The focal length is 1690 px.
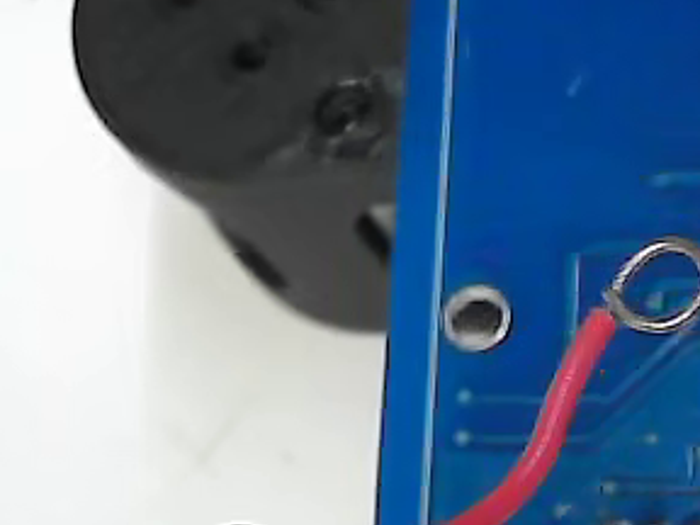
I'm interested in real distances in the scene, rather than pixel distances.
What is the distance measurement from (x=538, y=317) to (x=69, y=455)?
0.423ft

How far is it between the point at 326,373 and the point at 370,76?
0.082m

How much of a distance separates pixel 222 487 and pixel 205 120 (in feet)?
0.281

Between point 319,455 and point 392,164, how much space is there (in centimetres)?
8.3

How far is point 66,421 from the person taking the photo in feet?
1.022

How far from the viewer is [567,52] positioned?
0.722 feet

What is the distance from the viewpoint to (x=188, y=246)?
0.318m

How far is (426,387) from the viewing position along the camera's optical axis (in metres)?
0.211

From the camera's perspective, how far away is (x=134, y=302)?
0.317 metres

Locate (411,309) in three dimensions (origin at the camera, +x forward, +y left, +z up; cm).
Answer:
(21.4, -0.8, -0.6)

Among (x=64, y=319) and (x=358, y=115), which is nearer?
(x=358, y=115)

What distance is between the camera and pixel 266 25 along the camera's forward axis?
0.784 ft

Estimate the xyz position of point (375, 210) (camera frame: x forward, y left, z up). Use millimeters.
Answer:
(238, -4, 7)

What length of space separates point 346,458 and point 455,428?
0.086 metres

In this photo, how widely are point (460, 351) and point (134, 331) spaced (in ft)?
0.384

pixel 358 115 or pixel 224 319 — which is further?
pixel 224 319

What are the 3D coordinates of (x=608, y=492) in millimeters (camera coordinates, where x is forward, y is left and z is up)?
(199, -31, -28)

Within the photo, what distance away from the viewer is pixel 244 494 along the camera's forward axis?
0.969ft

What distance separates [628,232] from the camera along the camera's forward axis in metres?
0.209

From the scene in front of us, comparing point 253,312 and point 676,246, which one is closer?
point 676,246

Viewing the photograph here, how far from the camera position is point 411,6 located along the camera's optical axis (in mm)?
228
